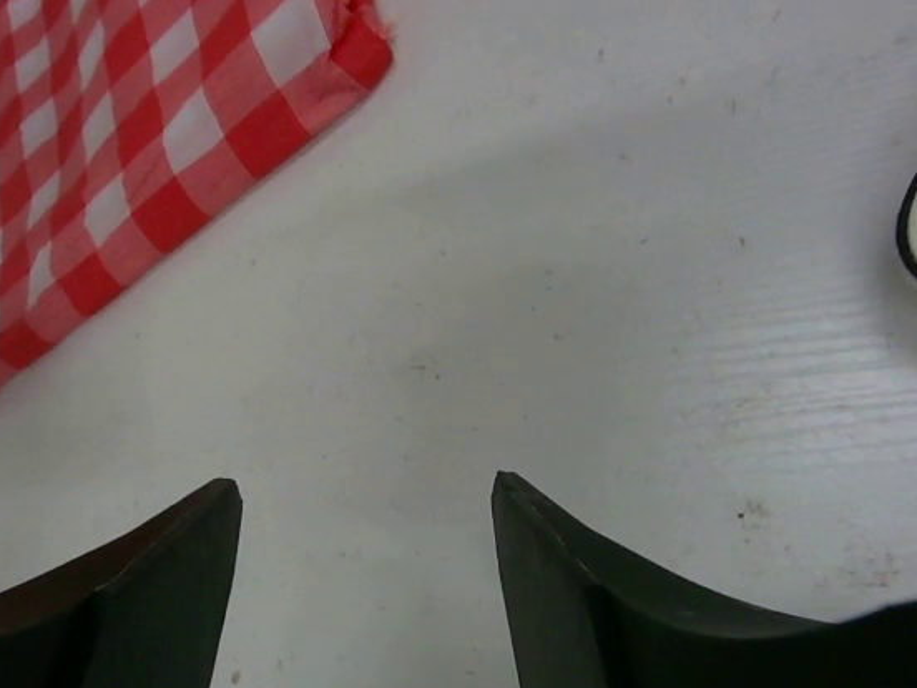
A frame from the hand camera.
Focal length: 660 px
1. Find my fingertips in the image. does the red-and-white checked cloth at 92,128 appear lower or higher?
higher
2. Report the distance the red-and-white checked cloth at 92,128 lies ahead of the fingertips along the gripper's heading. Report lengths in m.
0.263
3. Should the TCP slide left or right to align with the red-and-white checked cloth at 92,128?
left
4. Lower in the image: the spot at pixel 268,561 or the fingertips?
the spot at pixel 268,561
